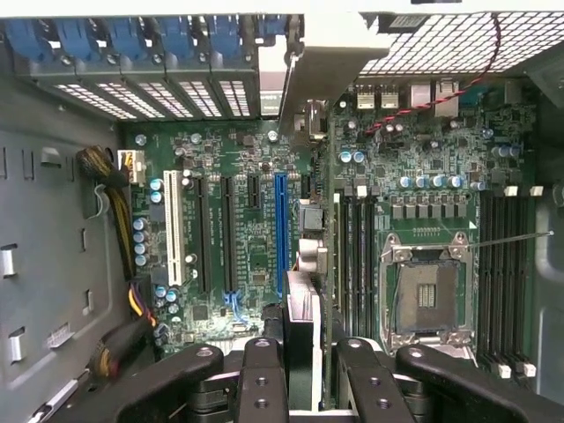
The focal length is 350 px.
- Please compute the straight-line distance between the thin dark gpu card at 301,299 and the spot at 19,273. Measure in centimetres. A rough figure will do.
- 13 centimetres
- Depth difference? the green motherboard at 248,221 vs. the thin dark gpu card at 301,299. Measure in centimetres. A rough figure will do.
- 14 centimetres
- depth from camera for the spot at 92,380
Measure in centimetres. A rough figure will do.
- 20 centimetres
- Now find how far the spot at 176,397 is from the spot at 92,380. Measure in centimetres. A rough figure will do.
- 15 centimetres
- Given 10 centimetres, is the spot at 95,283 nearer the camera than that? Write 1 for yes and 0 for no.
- 0
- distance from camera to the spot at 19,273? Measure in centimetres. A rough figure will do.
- 16 centimetres
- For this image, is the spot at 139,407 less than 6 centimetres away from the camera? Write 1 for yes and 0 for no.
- 0
